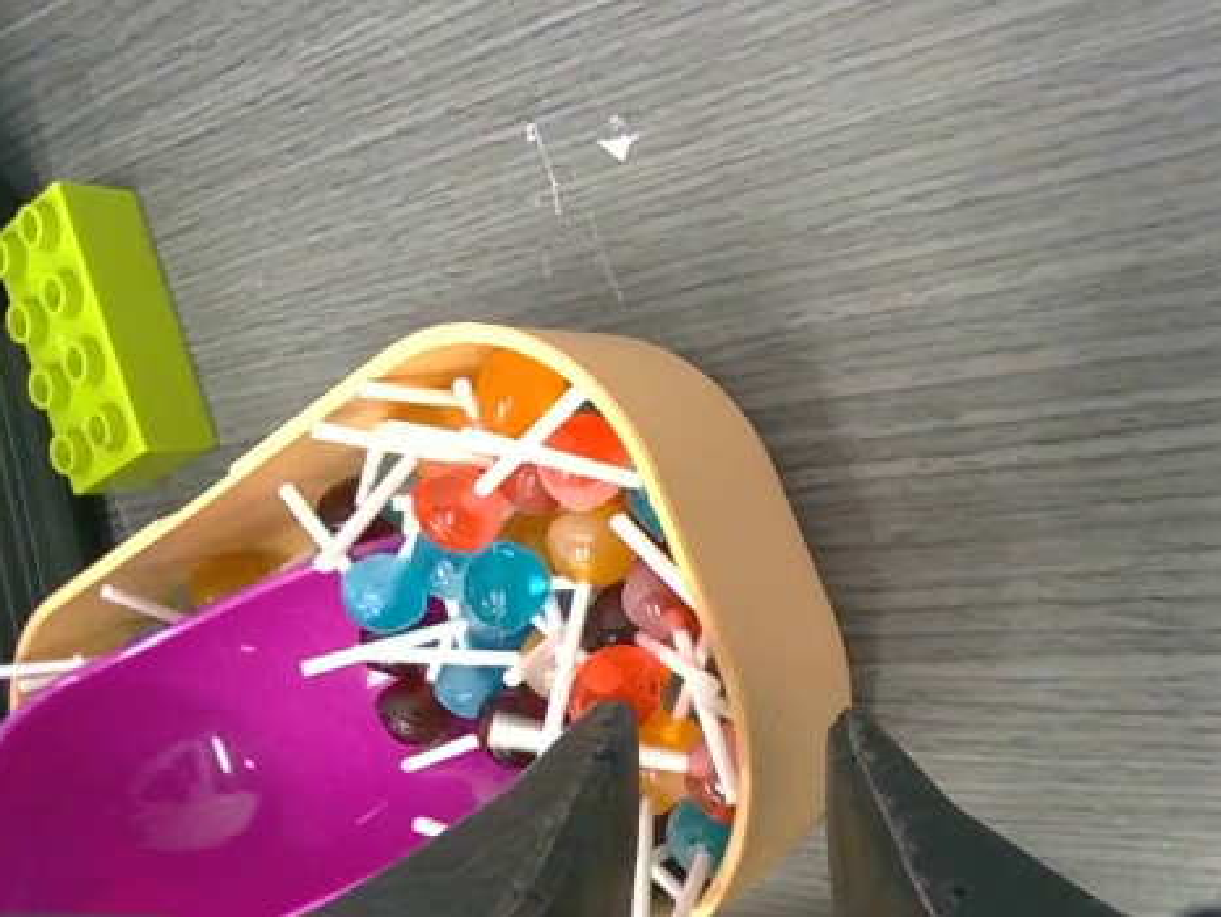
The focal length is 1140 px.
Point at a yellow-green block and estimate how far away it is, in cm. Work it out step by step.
Position in the image: (113, 386)
Edges: (48, 189), (145, 485)
Apparent size = √((145 − 48)² + (485 − 189)²) = 311 px
Actual size ≈ 6.8 cm
Distance from the camera = focal length × actual size / apparent size = 1140 × 6.8 / 311 = 24.9 cm
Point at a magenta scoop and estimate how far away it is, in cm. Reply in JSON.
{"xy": [189, 795], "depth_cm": 20.8}
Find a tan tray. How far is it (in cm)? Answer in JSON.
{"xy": [693, 441], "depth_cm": 16.3}
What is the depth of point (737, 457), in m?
0.17
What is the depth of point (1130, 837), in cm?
17.5
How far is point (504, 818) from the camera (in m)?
0.10
